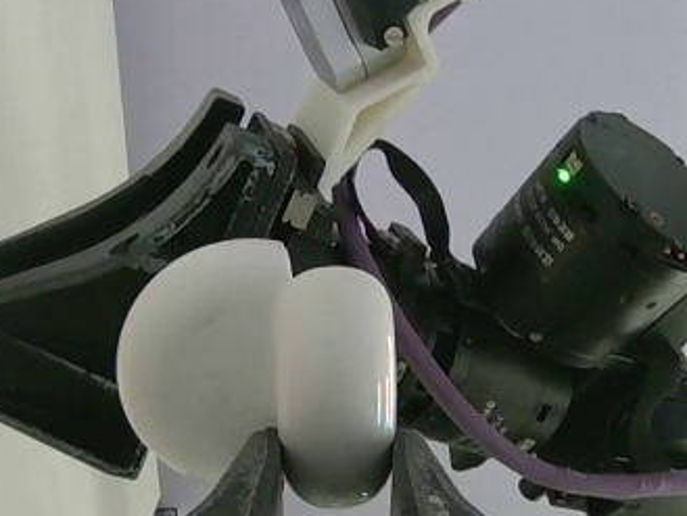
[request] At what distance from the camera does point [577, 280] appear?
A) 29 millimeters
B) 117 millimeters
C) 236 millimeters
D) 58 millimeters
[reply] C) 236 millimeters
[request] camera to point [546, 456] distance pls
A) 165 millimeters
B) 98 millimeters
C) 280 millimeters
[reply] C) 280 millimeters
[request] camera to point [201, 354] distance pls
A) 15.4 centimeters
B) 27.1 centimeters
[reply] A) 15.4 centimeters
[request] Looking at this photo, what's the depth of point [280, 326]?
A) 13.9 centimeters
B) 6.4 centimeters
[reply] A) 13.9 centimeters
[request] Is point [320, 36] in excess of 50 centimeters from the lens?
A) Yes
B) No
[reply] B) No
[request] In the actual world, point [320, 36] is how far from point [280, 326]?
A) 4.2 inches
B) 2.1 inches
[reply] A) 4.2 inches
